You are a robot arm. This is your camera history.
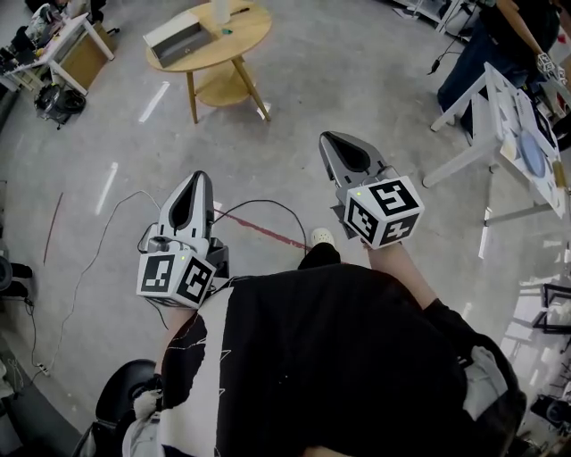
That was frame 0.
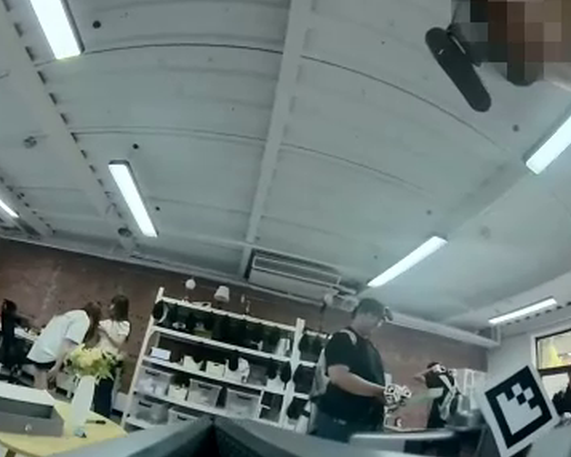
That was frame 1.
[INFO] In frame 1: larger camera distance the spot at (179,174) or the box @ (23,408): the spot at (179,174)
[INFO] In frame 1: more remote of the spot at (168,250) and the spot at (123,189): the spot at (168,250)
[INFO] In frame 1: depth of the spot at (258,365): 2.76 meters
